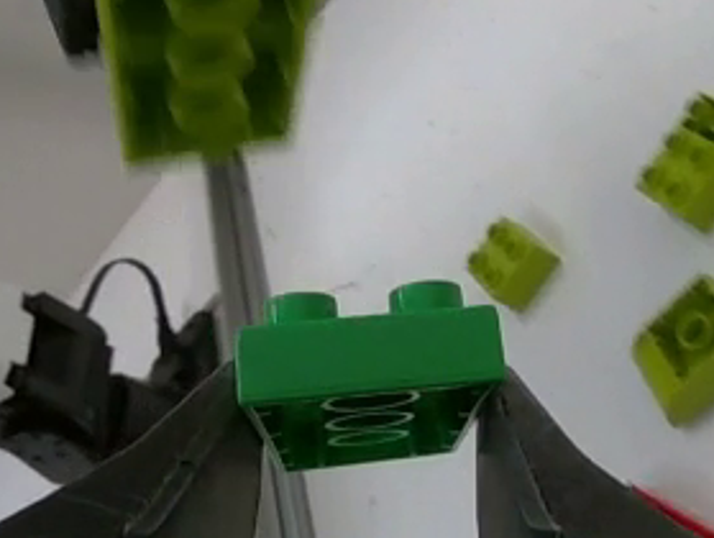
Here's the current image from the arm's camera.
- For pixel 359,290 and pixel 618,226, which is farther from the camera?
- Pixel 359,290
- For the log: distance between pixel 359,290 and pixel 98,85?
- 33.7 centimeters
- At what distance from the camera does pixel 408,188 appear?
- 58.3 centimeters
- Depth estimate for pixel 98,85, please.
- 80.0 centimeters
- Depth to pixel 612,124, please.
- 46.3 centimeters
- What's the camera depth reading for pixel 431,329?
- 12.4 centimeters
